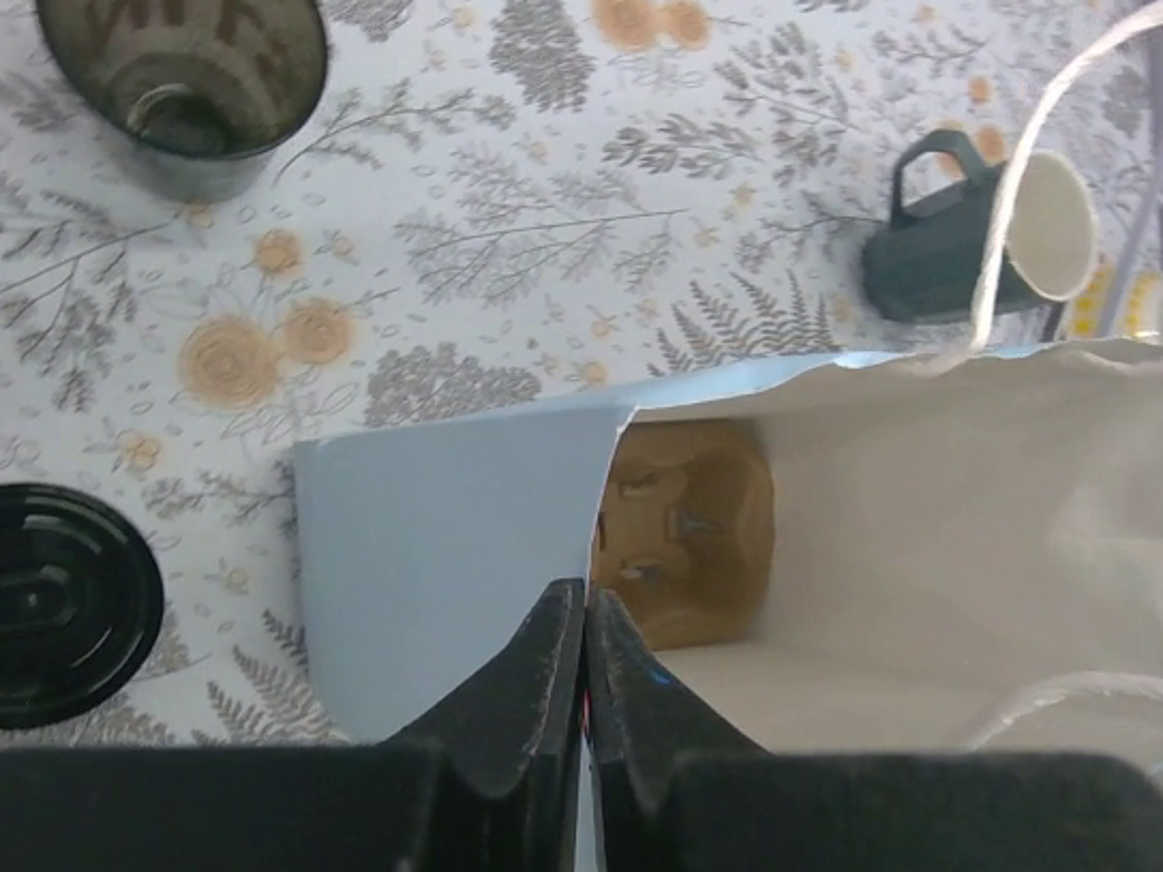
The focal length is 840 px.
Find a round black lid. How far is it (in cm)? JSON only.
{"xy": [43, 596], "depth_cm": 31.6}
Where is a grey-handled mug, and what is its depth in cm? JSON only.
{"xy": [919, 268], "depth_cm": 48.8}
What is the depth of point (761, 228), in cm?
50.1
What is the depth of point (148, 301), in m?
0.352
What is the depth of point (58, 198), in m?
0.338
